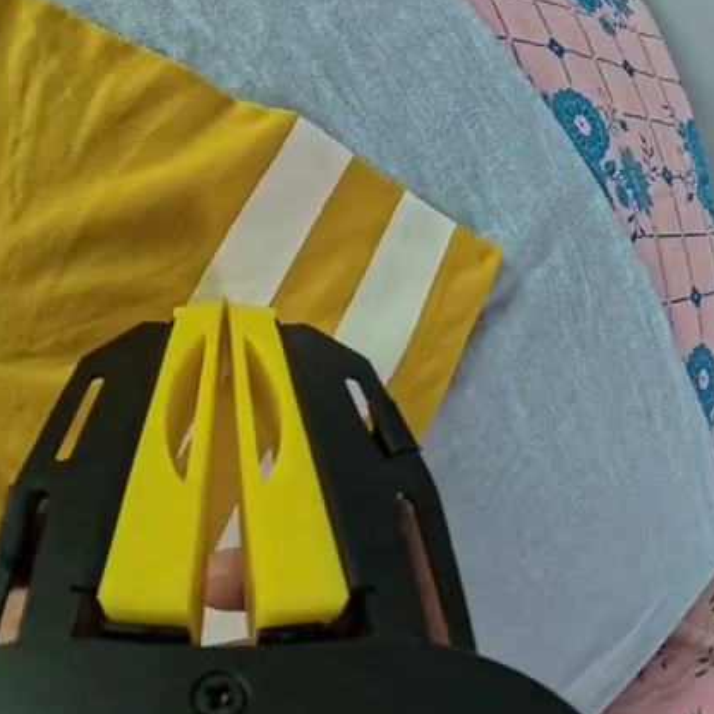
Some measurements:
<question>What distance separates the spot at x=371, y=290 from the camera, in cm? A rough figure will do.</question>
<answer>21 cm.</answer>
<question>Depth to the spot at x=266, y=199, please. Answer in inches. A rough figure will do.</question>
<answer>8 in.</answer>
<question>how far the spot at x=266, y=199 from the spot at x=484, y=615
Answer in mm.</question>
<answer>231 mm.</answer>
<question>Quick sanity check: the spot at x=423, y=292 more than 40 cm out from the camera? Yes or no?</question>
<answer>No.</answer>
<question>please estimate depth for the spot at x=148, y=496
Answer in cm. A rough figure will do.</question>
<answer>7 cm.</answer>
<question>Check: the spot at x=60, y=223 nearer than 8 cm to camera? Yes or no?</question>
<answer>No.</answer>
